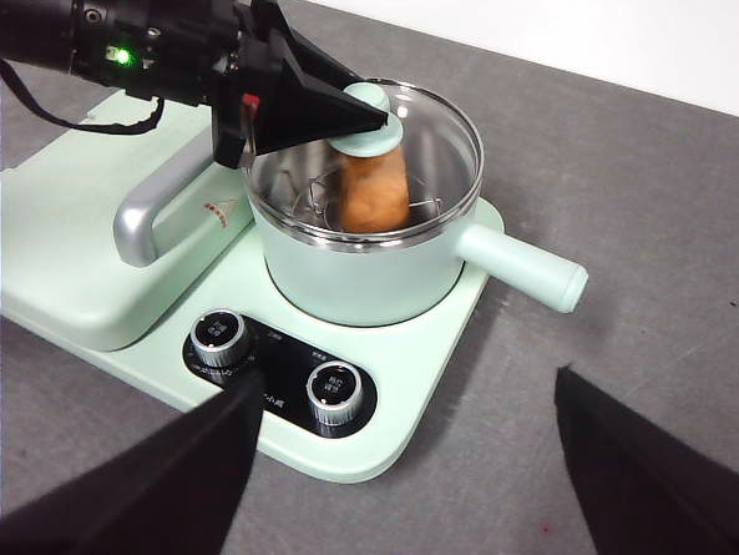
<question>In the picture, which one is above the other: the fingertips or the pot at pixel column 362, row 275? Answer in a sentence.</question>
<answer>The pot at pixel column 362, row 275 appears above the fingertips in the picture.</answer>
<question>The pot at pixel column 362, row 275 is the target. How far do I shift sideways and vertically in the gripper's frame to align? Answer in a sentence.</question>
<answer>To line the gripper up with the pot at pixel column 362, row 275 in its own frame, it should move 2.9 cm left and 6.3 cm down.</answer>
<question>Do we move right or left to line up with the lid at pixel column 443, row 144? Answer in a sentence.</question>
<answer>Relative to my fingers, the lid at pixel column 443, row 144 is on my right.</answer>
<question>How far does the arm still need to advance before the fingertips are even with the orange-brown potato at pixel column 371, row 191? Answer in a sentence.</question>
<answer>Projected onto the approach axis, the distance from the fingertips to the orange-brown potato at pixel column 371, row 191 comes to 24.7 cm.</answer>
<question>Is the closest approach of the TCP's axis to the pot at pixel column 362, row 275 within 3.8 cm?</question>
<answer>no</answer>
